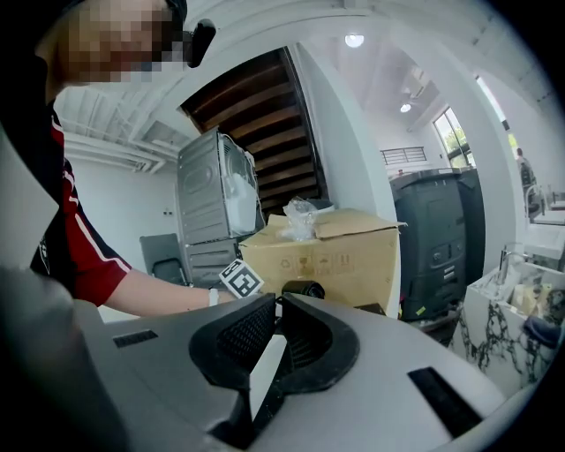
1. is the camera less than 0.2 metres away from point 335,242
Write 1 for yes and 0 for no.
0
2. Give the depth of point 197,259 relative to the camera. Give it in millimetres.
899 millimetres.
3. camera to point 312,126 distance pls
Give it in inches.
60.6 inches.
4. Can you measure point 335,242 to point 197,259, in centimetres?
97.6 centimetres.
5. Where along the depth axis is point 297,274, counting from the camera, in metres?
0.415 metres.
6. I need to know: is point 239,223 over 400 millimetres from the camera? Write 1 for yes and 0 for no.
1
